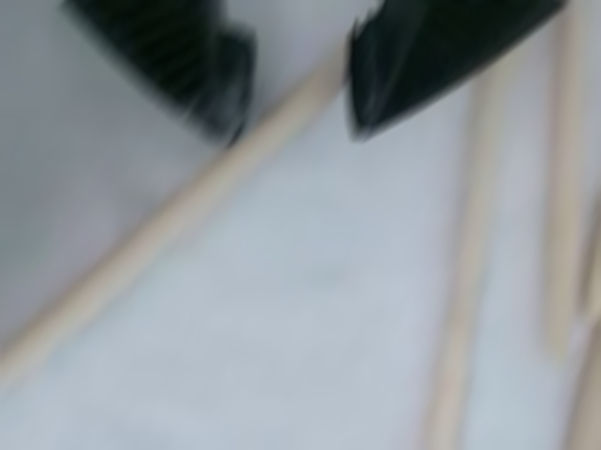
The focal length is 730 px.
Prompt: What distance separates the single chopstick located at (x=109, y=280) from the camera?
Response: around 13.9 cm

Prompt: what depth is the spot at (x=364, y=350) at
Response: around 14.6 cm

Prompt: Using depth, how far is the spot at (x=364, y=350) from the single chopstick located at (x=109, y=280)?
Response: around 5.1 cm

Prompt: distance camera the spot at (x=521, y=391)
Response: around 14.9 cm

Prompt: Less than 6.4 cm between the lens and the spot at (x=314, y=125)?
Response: no

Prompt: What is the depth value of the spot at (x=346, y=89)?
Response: around 16.0 cm

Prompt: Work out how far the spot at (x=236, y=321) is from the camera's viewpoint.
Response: around 14.3 cm

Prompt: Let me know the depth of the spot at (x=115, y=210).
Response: around 14.4 cm

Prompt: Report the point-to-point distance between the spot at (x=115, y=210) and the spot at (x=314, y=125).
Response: around 4.5 cm

